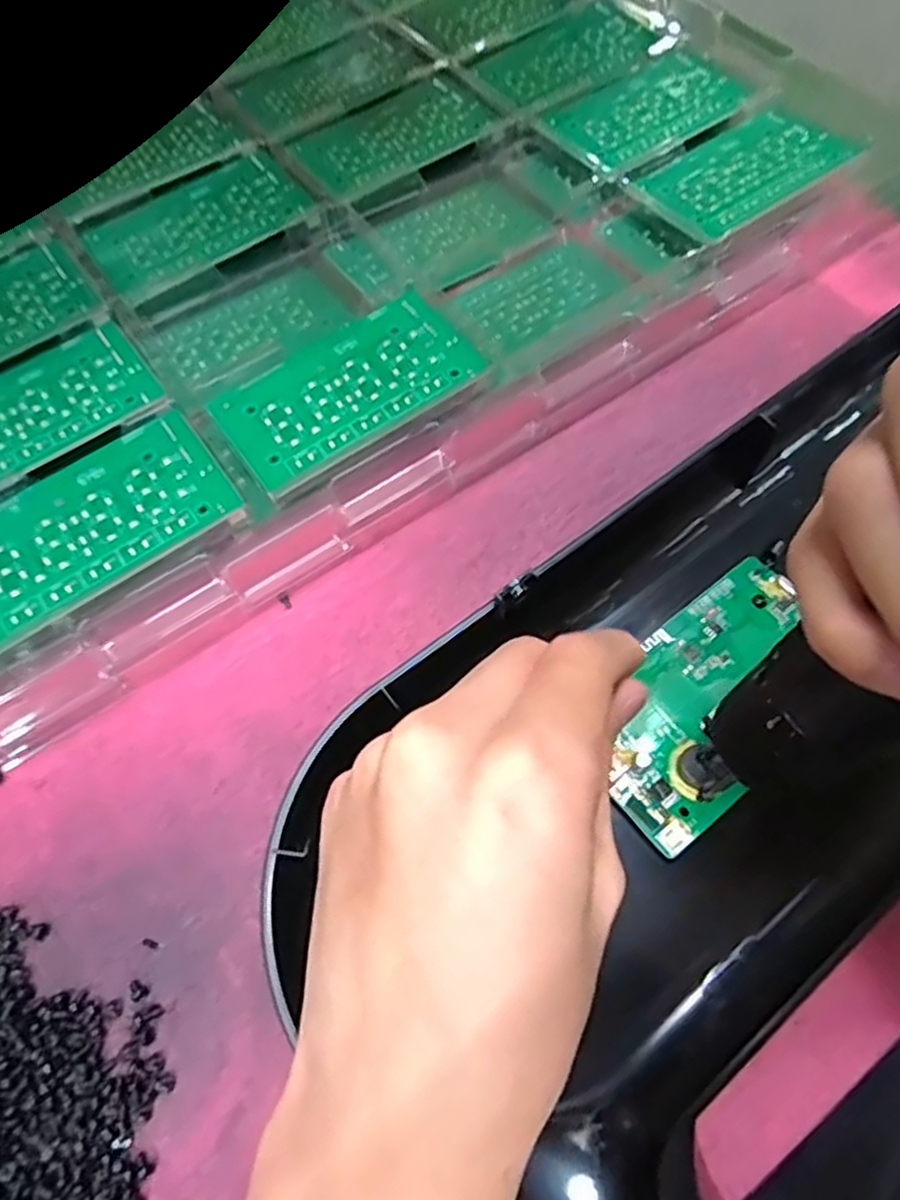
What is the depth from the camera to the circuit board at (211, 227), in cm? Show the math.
Edge pixels: (101, 271), (292, 179)
True span across the view ≈ 10.7 cm
Span in pixels = √((292 - 101)² + (271 - 179)²) = 212 px
Focal length ≈ 730 px
Distance from the camera = focal length × true span / span in pixels = 730 × 10.7 / 212 = 36.8 cm
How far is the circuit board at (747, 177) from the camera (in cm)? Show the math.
Edge pixels: (637, 187), (859, 146)
True span across the view ≈ 11.5 cm
Span in pixels = √((859 - 637)² + (187 - 146)²) = 226 px
Distance from the camera = focal length × true span / span in pixels = 730 × 11.5 / 226 = 37.1 cm
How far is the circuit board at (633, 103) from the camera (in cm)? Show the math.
Edge pixels: (571, 150), (726, 72)
True span across the view ≈ 9.5 cm
Span in pixels = √((726 - 571)² + (150 - 72)²) = 174 px
Distance from the camera = focal length × true span / span in pixels = 730 × 9.5 / 174 = 39.9 cm
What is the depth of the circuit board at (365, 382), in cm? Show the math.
Edge pixels: (237, 454), (453, 326)
True span across the view ≈ 10.6 cm
Span in pixels = √((453 - 237)² + (454 - 326)²) = 251 px
Distance from the camera = focal length × true span / span in pixels = 730 × 10.6 / 251 = 30.8 cm
